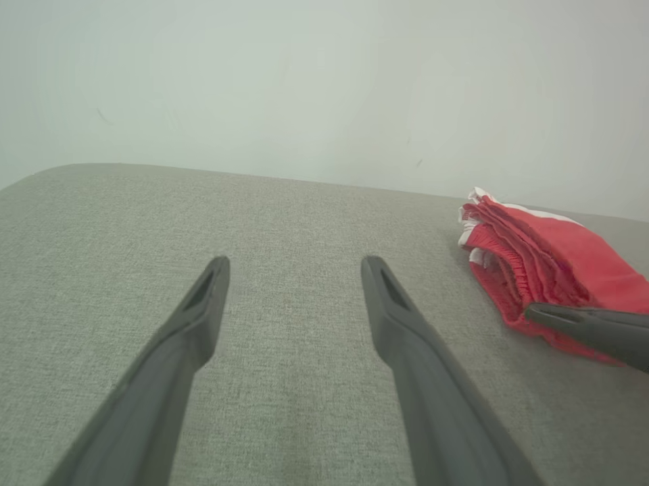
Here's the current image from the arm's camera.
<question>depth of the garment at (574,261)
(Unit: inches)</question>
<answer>Roughly 10.5 in from the viewpoint.</answer>
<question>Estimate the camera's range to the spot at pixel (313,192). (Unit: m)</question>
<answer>The spot at pixel (313,192) sits about 0.424 m away.</answer>
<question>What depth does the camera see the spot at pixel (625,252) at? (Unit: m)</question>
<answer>Estimated at 0.423 m.</answer>
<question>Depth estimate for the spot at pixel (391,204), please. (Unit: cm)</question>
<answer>42.9 cm, roughly.</answer>
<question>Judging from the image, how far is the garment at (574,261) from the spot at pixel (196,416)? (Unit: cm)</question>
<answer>I'd say 29.0 cm.</answer>
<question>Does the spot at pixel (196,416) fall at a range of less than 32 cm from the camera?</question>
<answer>Yes.</answer>
